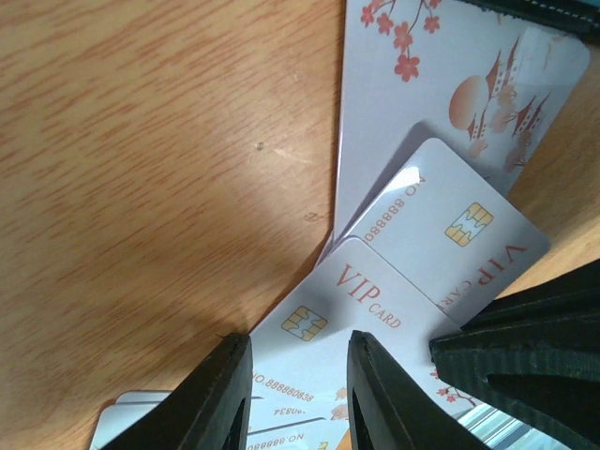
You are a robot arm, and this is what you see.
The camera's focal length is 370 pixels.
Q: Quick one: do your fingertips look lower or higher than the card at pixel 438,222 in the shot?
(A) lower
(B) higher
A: (A)
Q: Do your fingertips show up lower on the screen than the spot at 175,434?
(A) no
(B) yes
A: (A)
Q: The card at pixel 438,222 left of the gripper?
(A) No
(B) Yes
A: (A)
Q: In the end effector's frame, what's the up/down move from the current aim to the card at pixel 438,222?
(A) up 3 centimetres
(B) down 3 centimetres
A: (A)
